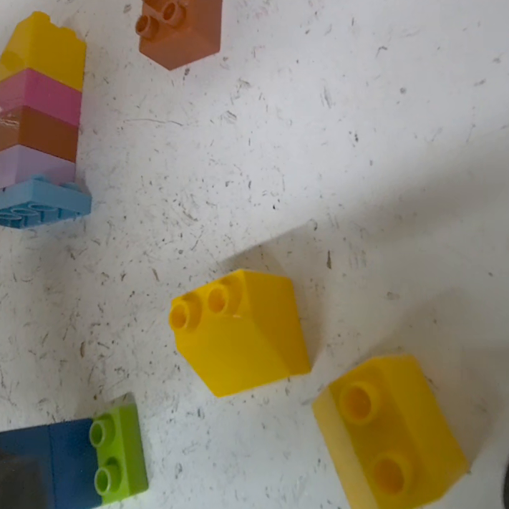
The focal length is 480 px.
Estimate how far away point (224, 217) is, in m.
0.20
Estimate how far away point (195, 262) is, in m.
0.20
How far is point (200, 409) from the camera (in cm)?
18.8
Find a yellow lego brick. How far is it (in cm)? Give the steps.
Position in the image: (237, 328)
Opposite edges: (178, 348), (297, 314)
Size in pixels = √((297 - 178)² + (348 - 314)²) = 124 px
Physical size ≈ 4.1 cm
Distance from the camera = focal length × physical size / size in pixels = 480 × 4.1 / 124 = 15.9 cm
